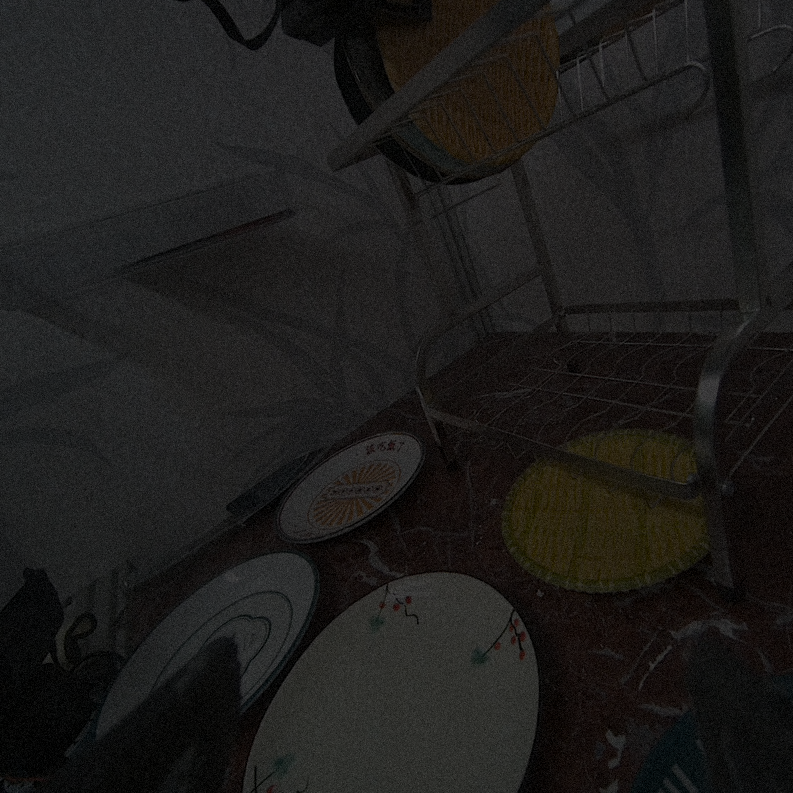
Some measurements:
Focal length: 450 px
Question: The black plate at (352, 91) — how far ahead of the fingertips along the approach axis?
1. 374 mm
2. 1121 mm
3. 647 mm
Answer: 1. 374 mm

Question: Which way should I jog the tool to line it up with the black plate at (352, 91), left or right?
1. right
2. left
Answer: 2. left

